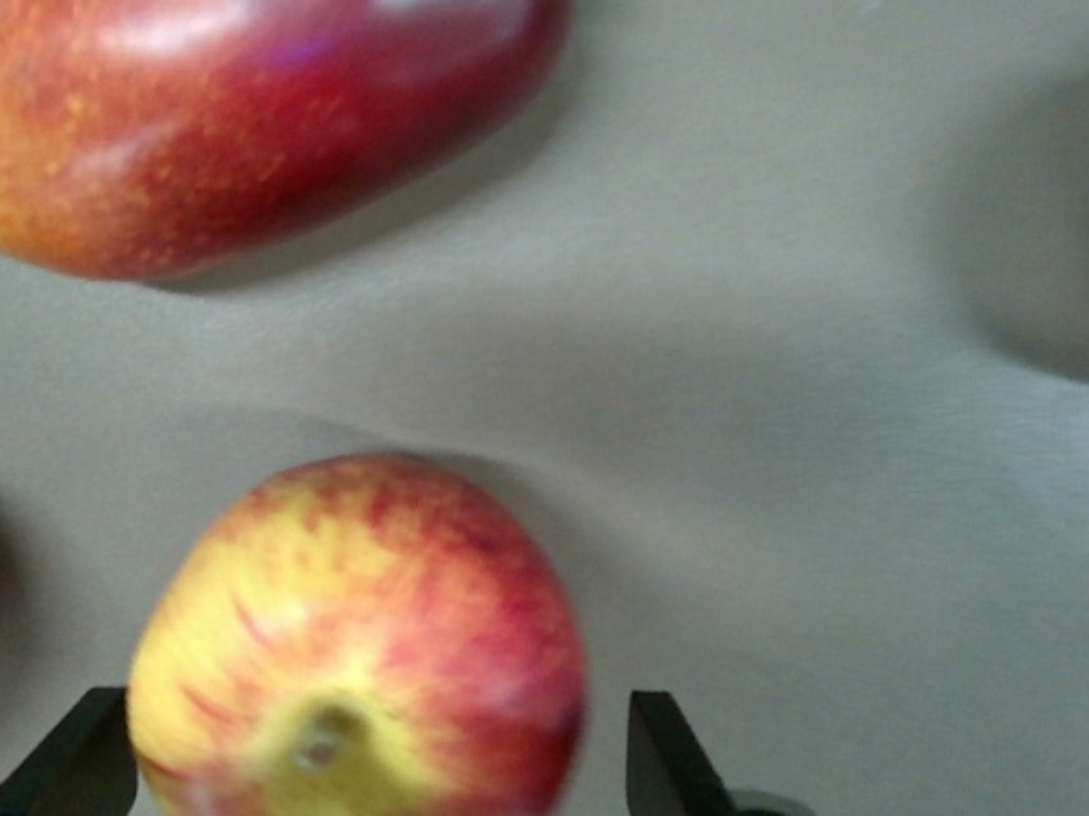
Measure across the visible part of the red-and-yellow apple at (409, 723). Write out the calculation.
Real size ≈ 6.4 cm
Opposite edges: (172, 586), (554, 808)
Size in the image = √((554 − 172)² + (808 − 586)²) = 442 px
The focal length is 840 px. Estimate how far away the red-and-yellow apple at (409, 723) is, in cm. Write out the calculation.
Depth = focal length × real size ÷ size in the image = 840 × 6.4 ÷ 442 = 12.2 cm
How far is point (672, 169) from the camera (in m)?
0.17
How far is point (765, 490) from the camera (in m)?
0.17
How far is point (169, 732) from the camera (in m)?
0.12
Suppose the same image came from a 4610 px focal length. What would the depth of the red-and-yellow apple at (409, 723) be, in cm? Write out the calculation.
Depth = focal length × real size ÷ size in the image = 4610 × 6.4 ÷ 442 = 66.8 cm
